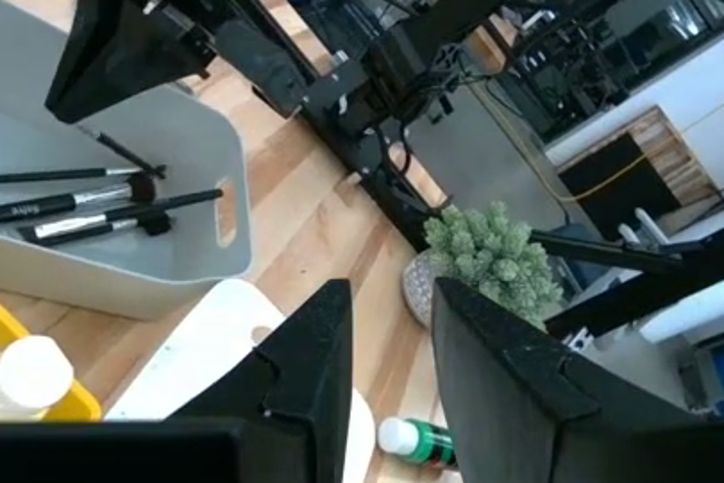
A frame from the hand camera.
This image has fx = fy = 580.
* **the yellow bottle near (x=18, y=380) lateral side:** Left
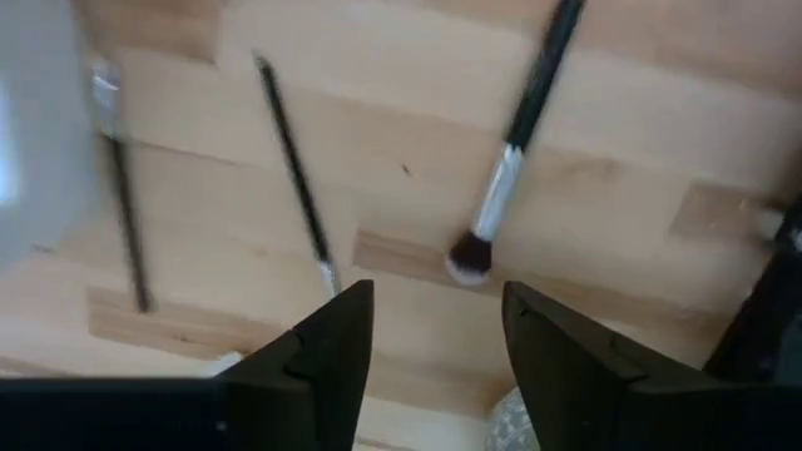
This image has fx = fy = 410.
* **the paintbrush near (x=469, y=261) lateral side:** Right
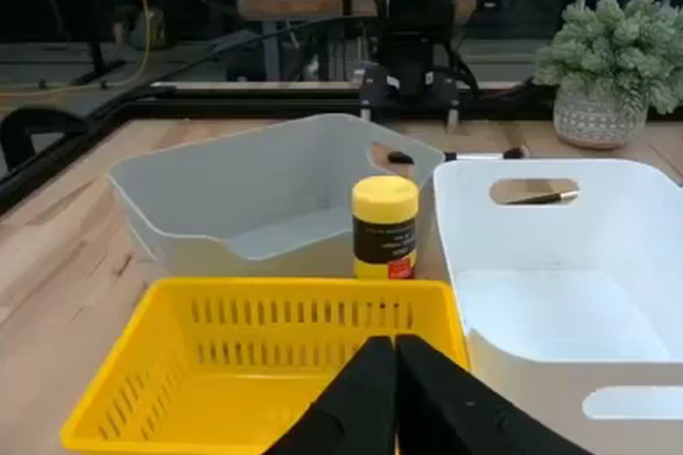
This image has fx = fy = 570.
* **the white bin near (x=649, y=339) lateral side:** Right
